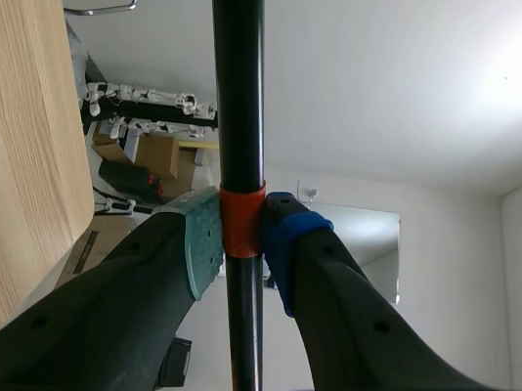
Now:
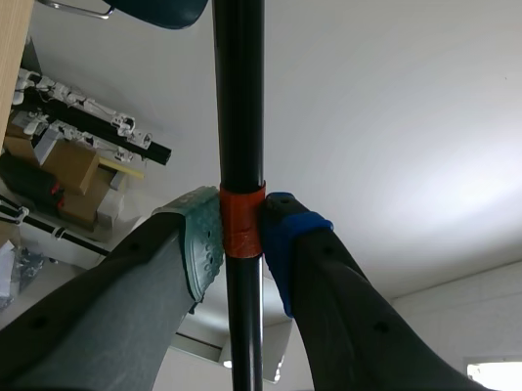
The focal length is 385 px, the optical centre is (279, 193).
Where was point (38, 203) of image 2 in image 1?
[143, 196]
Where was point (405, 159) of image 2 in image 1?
[470, 45]
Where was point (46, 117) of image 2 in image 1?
[123, 119]
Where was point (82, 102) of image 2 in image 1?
[146, 94]
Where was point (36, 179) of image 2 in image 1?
[134, 175]
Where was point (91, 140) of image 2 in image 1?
[165, 127]
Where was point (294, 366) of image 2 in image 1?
[411, 285]
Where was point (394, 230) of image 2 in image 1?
[480, 125]
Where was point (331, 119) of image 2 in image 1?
[378, 29]
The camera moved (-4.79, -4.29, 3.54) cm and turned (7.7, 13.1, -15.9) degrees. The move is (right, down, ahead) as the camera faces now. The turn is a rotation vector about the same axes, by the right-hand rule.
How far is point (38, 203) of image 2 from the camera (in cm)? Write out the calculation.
Match in image 1: (143, 196)
Lens distortion: small
Without the rotation = (143, 196) rotated by (-7.7, -13.1, 15.9) degrees = (31, 196)
Parallax in x = 31 - 38 = -7 px, too small to triangulate
Depth ≈ 211.0 cm
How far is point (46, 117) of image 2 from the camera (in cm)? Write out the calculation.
Match in image 1: (123, 119)
Lens distortion: small
Without the rotation = (123, 119) rotated by (-7.7, -13.1, 15.9) degrees = (38, 109)
Parallax in x = 38 - 46 = -8 px, too small to triangulate
Depth ≈ 181.1 cm
